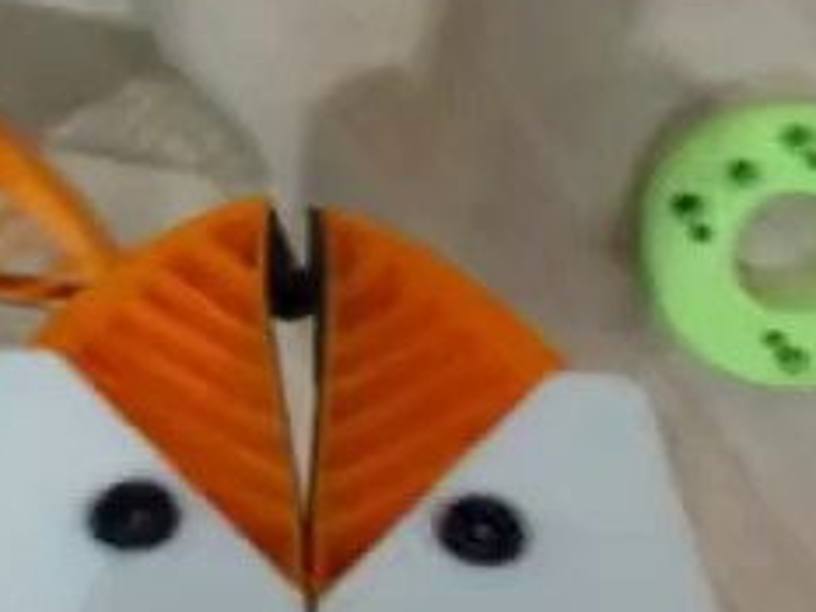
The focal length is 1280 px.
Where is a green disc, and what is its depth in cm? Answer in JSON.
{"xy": [803, 323], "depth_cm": 39.0}
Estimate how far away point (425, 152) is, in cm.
41.2
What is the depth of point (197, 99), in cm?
41.6
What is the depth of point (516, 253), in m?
0.416
